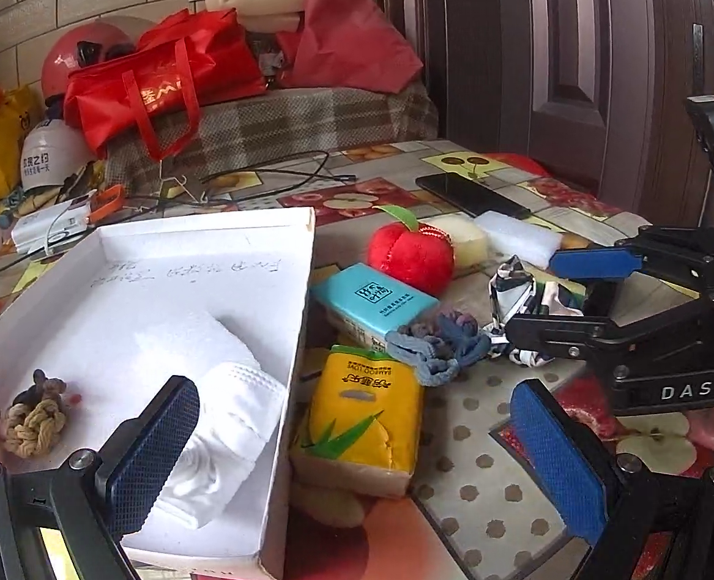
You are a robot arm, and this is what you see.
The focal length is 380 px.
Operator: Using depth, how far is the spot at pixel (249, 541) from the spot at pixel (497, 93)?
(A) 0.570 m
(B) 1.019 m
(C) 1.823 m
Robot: (B)
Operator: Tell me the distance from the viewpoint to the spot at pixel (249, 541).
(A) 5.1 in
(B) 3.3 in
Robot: (A)
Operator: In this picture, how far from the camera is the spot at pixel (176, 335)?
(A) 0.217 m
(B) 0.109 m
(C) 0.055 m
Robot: (A)
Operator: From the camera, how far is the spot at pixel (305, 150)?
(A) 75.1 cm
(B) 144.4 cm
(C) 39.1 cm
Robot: (A)
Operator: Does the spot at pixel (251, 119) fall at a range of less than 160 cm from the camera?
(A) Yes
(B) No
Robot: (A)
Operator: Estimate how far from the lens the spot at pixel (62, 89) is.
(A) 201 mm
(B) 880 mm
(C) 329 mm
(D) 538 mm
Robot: (D)
